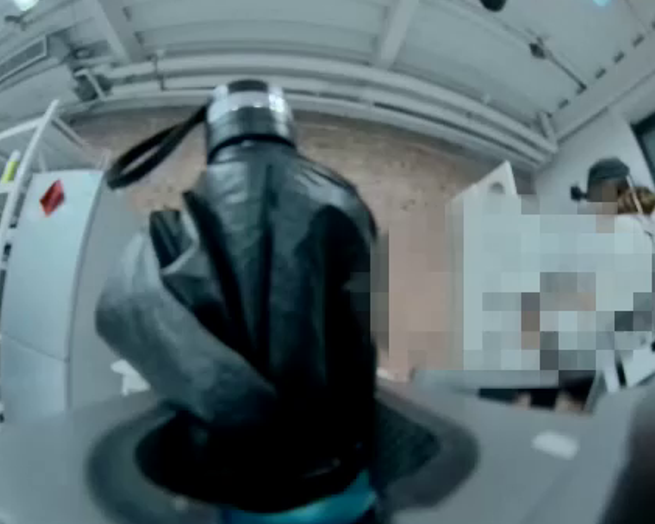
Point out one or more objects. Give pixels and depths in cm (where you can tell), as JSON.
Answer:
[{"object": "brick wall", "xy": [414, 252], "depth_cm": 157.8}, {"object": "teal band", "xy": [301, 515]}, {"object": "grey fridge", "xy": [47, 307]}, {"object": "folded black umbrella", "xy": [268, 316], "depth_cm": 7.4}, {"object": "silver cap", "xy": [246, 117], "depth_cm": 9.3}, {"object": "black strap", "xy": [151, 154]}]

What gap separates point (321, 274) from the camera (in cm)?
8.1

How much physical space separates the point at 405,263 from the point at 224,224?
157.2cm

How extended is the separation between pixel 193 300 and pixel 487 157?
261.1 centimetres

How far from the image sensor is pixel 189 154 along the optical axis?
1374mm

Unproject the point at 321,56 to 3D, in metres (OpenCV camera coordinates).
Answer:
(0.014, -1.397, 1.307)

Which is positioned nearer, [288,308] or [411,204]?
[288,308]

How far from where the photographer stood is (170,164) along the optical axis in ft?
4.379

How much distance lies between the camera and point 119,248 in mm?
909

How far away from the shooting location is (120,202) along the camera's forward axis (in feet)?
2.853

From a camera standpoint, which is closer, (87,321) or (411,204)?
(87,321)

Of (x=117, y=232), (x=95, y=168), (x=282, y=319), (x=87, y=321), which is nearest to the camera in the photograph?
(x=282, y=319)

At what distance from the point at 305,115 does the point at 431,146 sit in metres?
1.044

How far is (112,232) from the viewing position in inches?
33.17

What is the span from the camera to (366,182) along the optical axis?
1.596m

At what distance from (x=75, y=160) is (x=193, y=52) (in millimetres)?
1127

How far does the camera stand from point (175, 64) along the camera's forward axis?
104.2 centimetres

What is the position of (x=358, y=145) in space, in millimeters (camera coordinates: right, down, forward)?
(248, -856, 1645)
